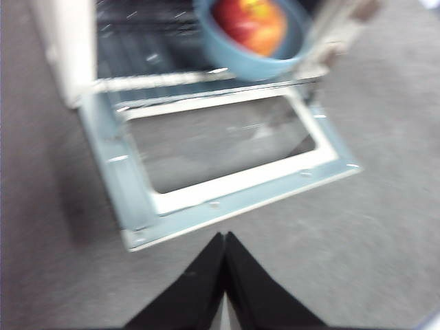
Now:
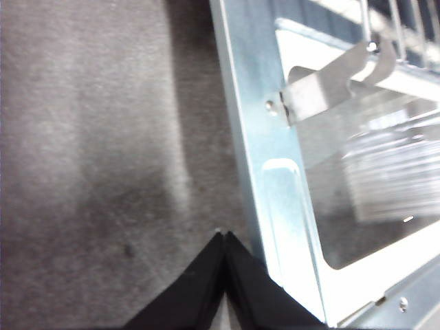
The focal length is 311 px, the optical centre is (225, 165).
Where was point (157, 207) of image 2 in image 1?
[98, 193]
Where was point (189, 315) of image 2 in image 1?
on the gripper
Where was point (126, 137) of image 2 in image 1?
[79, 169]
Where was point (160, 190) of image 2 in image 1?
[99, 186]
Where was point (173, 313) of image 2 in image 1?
on the gripper
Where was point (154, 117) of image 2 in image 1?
[91, 158]
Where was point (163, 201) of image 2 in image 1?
[101, 190]
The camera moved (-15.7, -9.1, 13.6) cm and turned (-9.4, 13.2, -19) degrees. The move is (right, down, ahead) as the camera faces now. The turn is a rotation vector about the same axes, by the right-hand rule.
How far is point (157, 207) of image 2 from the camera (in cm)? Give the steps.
In image 1: (98, 193)
Lens distortion: small
Without the rotation = (98, 193) rotated by (9.4, -13.2, 19) degrees = (9, 81)
Parallax in x = 9 − 157 = -148 px
Pixels from centre = 9 − 225 = -216 px
Depth = (focal length × move right − pixels from centre × move ahead) ÷ parallax = (311 × (-15.7) − (-216) × 13.6) ÷ (-148) = (-4882.7 − (-2937.6)) ÷ (-148) = -1945.1 ÷ (-148) = 13.1 cm
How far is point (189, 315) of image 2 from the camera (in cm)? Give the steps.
In image 1: it moves with the camera, so can't triangulate
Depth ≈ 7.1 cm
